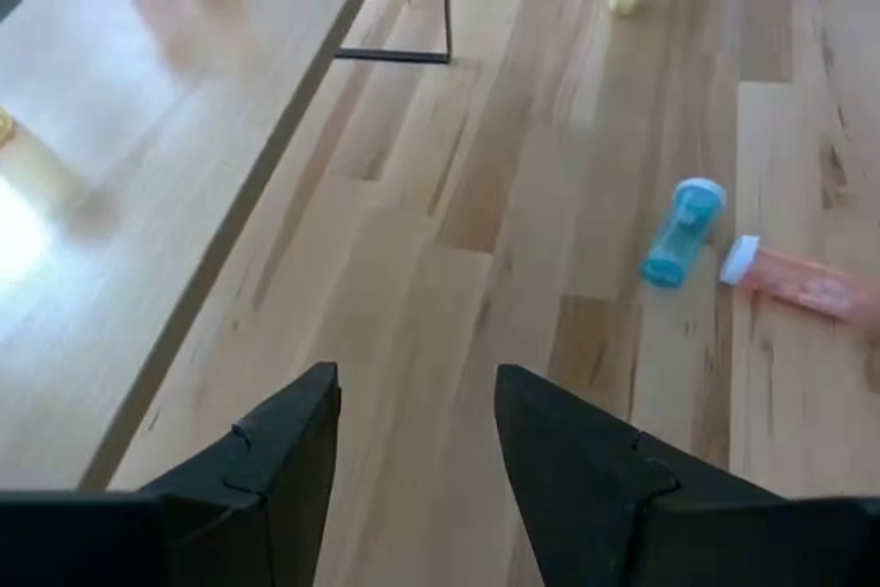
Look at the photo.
To push the blue bottle seen at <698, 201> toward the gripper, which side of it should your hand go on, left or right, as seen from the camera?
Answer: right
If I flick the blue bottle seen at <698, 201> sideways toward whichever left-or-right border of the image is farthest, does it go left or right?
Answer: left
